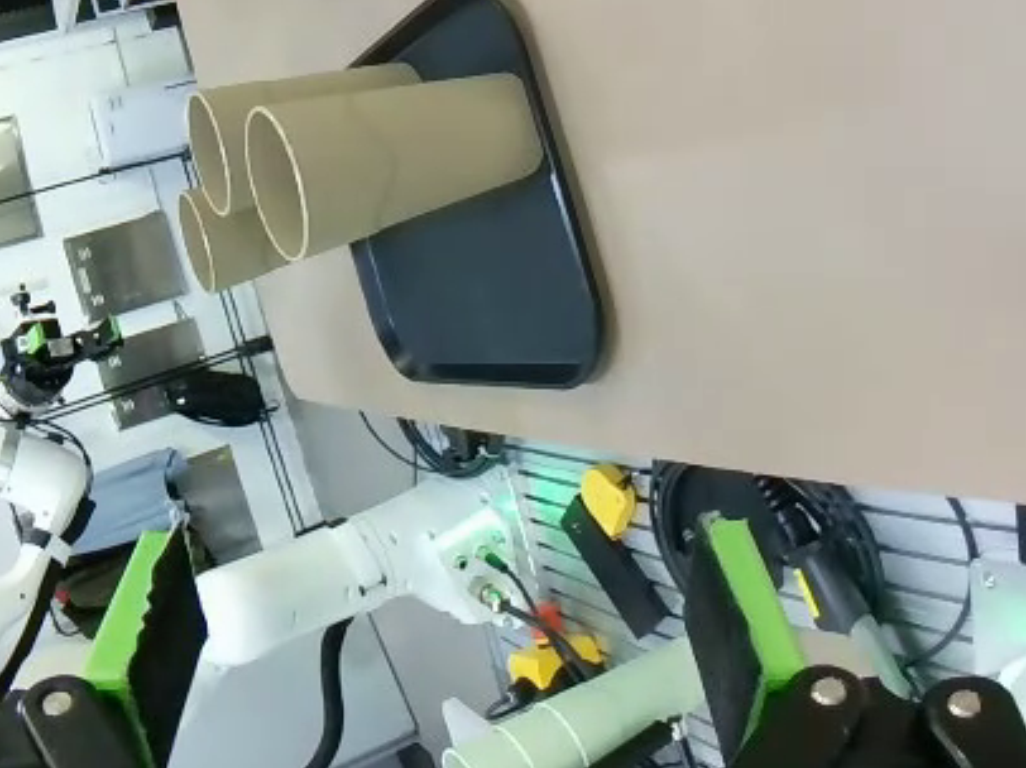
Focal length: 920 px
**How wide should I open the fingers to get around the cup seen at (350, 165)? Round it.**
0.07 m.

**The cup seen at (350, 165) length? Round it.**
0.16 m.

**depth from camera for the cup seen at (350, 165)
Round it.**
0.46 m.

